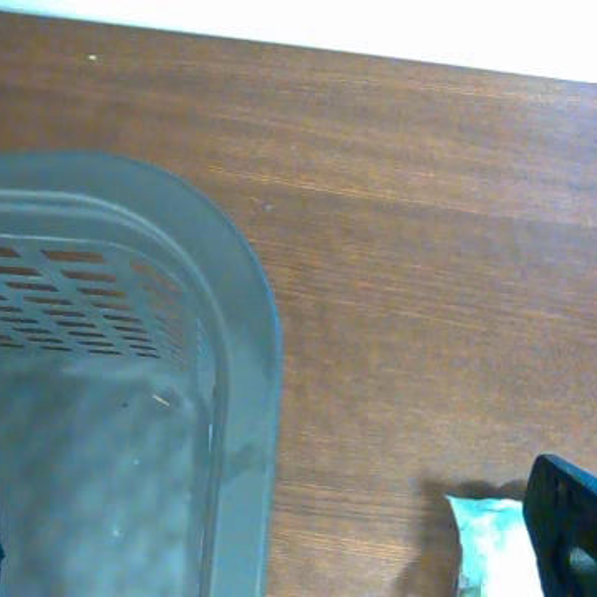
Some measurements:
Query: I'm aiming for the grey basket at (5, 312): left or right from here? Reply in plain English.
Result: With the gripper as reference, the grey basket sits to the left.
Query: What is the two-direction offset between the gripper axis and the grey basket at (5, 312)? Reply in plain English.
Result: Aligning the claw with the grey basket at (5, 312) in the gripper's own frame takes 6.0 inches left and 2.9 inches down.
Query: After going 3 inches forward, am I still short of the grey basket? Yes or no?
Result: yes
